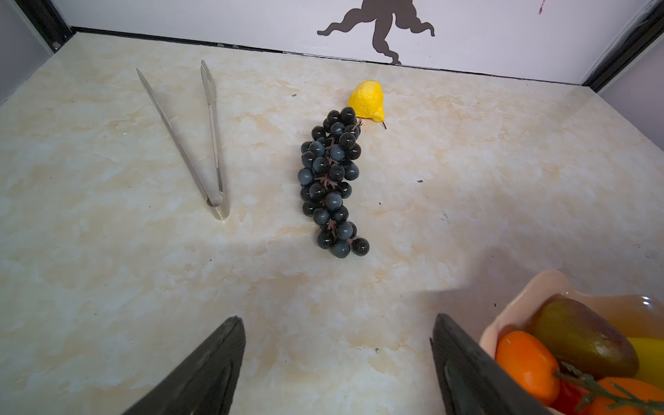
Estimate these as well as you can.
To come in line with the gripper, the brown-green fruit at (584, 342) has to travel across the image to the left.
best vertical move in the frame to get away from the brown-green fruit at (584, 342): up
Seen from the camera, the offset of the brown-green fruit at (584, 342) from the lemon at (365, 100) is 13.5 cm right, 23.2 cm down and 17.7 cm back.
